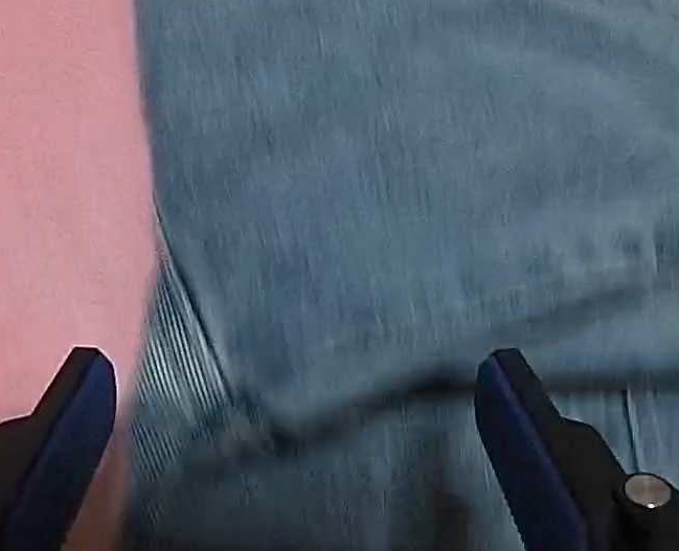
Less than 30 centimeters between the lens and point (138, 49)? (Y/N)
Y.
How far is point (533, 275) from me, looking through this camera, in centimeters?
The camera is 18.7 centimeters from point (533, 275).
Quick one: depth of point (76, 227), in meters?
About 0.166 meters.
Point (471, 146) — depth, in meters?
It's about 0.202 meters away.
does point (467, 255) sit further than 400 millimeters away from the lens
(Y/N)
N.
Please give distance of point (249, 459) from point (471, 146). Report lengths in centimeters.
Roughly 11.8 centimeters in a straight line.
